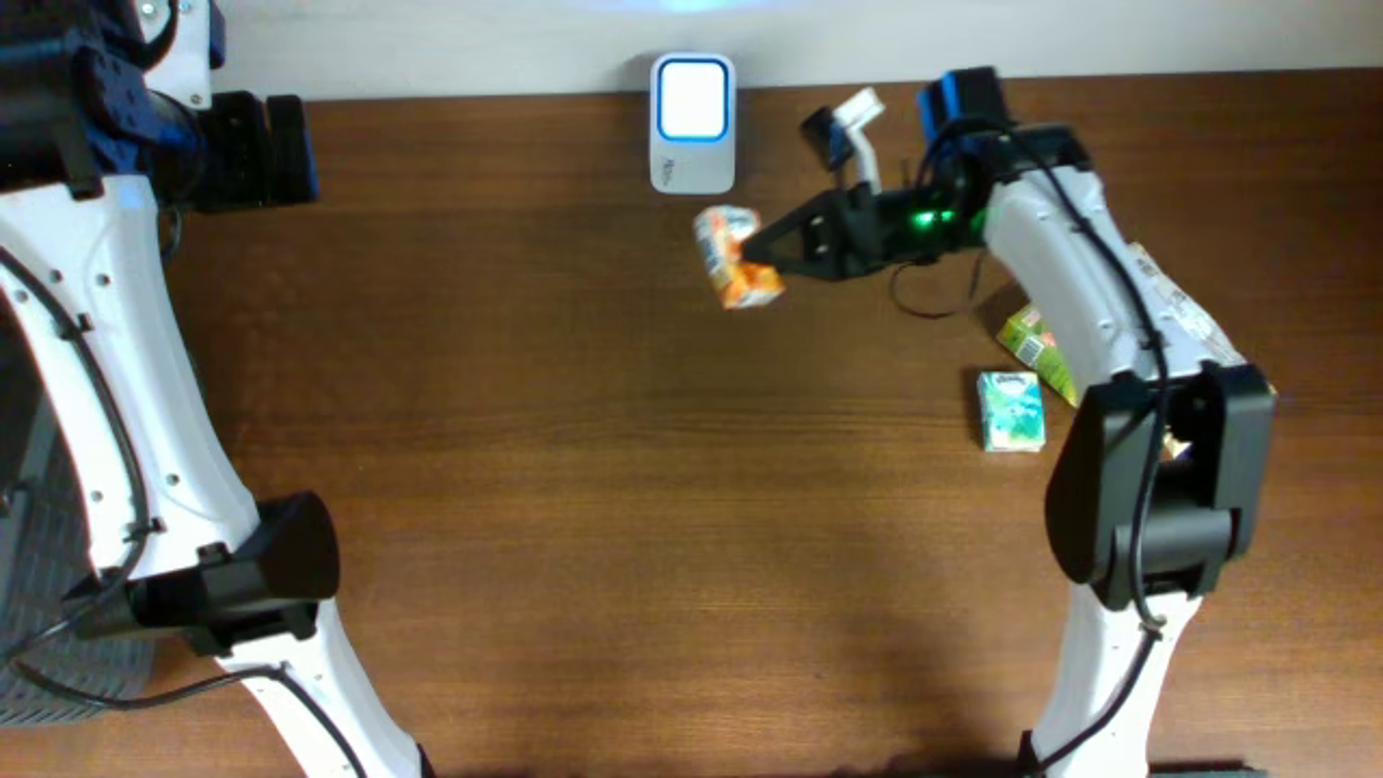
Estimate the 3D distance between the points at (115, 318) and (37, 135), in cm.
8.0
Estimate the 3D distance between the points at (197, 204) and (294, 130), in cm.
7.3
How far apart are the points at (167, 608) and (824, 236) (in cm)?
49.3
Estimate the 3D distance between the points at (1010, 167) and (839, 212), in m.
0.14
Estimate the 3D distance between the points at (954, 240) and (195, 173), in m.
0.50
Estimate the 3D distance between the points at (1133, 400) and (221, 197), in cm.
52.4
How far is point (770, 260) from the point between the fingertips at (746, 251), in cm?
2.1
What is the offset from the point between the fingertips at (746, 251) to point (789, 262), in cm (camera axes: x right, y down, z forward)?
3.2, 1.0, -1.1
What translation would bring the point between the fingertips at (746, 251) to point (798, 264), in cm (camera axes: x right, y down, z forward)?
3.8, 1.2, -1.4
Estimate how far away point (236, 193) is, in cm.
58.7
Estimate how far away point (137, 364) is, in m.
0.43
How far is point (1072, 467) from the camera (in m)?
0.54
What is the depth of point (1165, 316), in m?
0.54
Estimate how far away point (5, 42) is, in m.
0.41
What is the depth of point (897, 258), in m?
0.74
